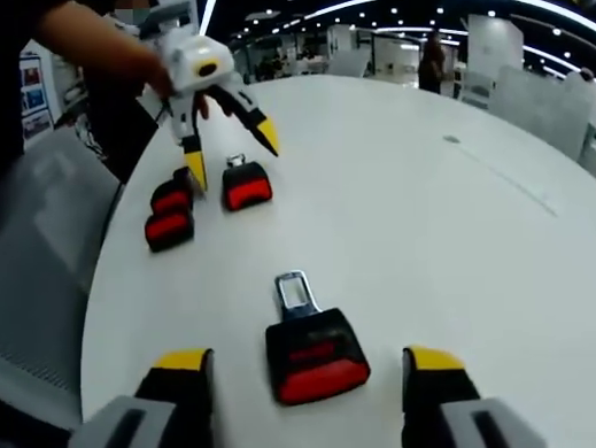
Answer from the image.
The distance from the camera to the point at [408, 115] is 0.53 m.
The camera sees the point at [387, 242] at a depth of 0.20 m.
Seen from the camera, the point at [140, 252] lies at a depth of 0.22 m.
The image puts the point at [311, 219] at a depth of 0.23 m.
